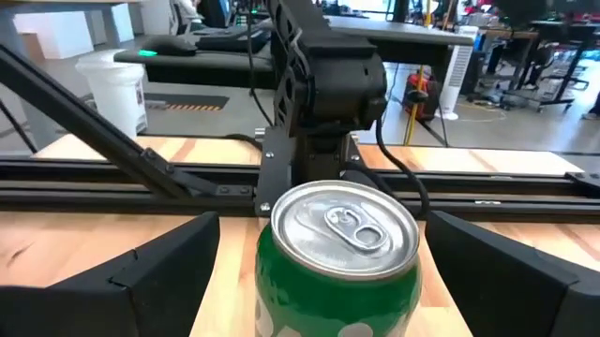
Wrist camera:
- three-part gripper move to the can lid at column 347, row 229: 0.7 centimeters to the right, 0.3 centimeters down, 0.1 centimeters back
